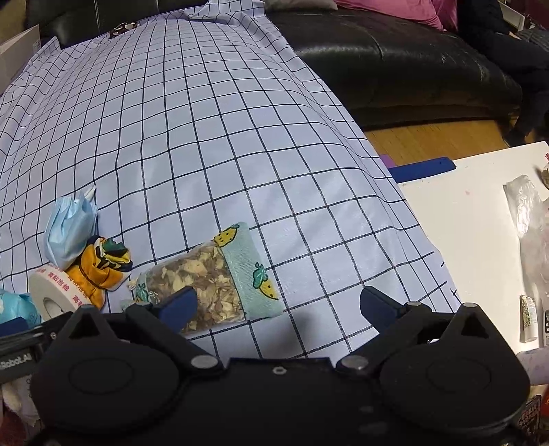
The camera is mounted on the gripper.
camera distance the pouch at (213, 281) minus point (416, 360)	128 mm
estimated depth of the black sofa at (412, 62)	560 mm
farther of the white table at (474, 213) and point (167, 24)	Point (167, 24)
